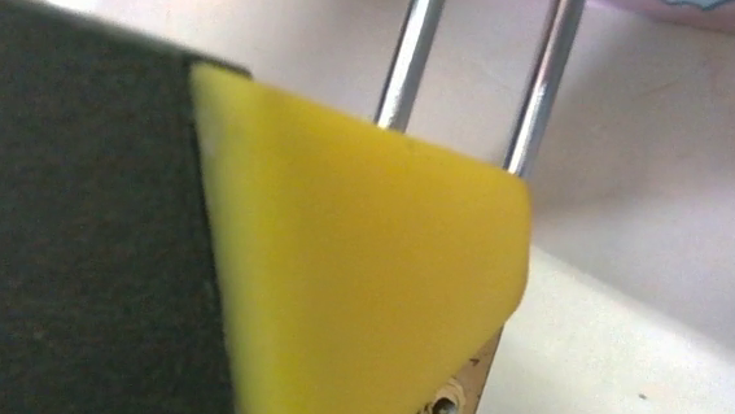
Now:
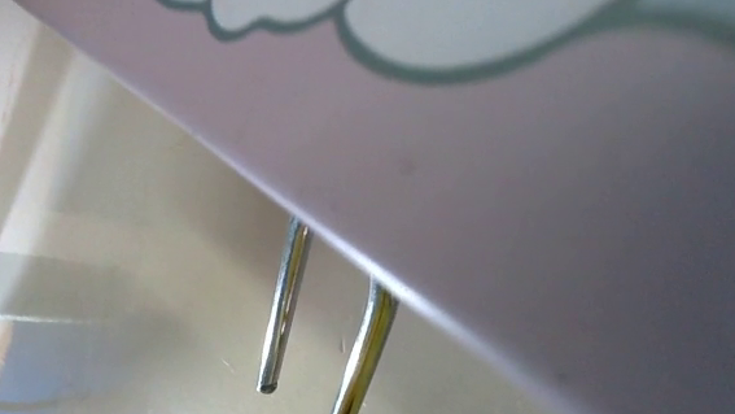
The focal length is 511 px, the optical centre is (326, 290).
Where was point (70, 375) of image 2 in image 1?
hidden
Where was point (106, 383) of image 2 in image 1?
hidden
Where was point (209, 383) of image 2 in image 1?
hidden
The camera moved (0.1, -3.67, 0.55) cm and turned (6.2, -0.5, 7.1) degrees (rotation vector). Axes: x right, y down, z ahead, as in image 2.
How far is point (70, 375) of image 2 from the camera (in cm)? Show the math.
Match in image 1: hidden, so can't triangulate
Estimated depth ≈ 22.9 cm
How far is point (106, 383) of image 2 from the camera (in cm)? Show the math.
Match in image 1: hidden, so can't triangulate
Estimated depth ≈ 20.5 cm
